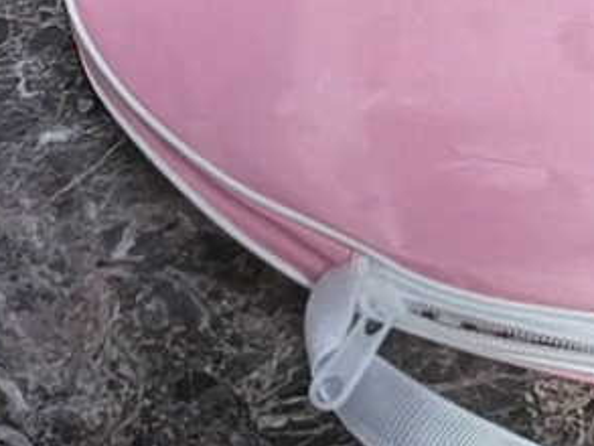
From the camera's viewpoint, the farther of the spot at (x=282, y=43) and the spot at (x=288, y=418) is the spot at (x=282, y=43).
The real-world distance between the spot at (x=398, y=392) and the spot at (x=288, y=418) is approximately 1.1 inches.
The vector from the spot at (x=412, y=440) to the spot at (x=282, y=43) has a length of 4.8 inches.
